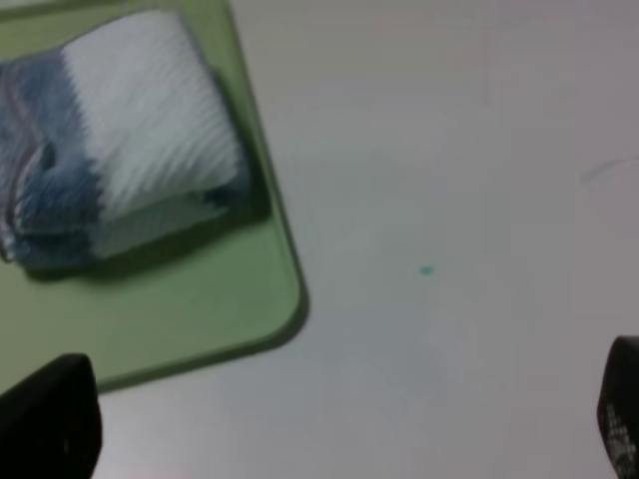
<question>the depth at the point at [478, 333], in inches?</question>
<answer>14.8 inches</answer>
<question>Let me know the depth of the point at [150, 91]. Report lengths in inches.</question>
<answer>15.2 inches</answer>
<question>So is the point at [313, 272] further from the camera than 30 inches, would you say?</question>
<answer>nope</answer>
<question>distance camera the point at [121, 160]
Report lengths in inches.</question>
<answer>14.4 inches</answer>
